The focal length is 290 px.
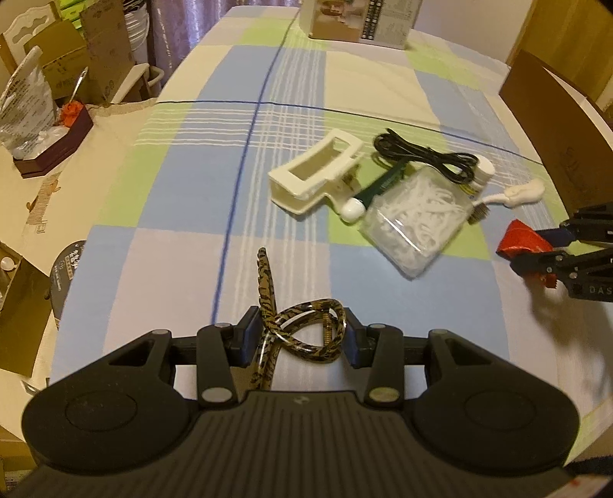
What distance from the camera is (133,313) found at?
16.4cm

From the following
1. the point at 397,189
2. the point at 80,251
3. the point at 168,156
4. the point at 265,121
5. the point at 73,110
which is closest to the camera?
the point at 397,189

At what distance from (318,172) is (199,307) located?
0.124 metres

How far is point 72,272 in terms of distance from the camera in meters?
0.354

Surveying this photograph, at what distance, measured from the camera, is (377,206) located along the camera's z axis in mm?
197

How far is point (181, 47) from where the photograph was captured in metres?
1.212

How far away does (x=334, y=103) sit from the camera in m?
0.300

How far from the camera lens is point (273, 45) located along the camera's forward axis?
0.371 metres

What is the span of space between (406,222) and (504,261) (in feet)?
0.388

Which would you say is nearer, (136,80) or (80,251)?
(80,251)

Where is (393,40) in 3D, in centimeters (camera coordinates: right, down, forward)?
(16.7, -37.2, 40.6)

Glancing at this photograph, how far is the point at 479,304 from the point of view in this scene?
0.626ft

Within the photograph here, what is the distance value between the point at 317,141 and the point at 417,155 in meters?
0.096

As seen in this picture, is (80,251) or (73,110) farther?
(73,110)

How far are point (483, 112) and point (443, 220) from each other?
299 mm

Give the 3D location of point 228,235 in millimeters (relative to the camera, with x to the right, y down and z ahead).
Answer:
(-53, -6, 201)

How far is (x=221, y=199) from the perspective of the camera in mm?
217

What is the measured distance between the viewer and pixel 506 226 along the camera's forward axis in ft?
0.772

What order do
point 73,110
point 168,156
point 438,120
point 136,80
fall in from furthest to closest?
point 136,80 → point 73,110 → point 438,120 → point 168,156

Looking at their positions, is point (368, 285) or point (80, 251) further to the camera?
point (80, 251)

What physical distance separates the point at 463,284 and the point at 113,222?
285 mm

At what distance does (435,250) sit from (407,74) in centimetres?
33.4

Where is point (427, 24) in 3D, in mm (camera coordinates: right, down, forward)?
(596, -1045, 961)
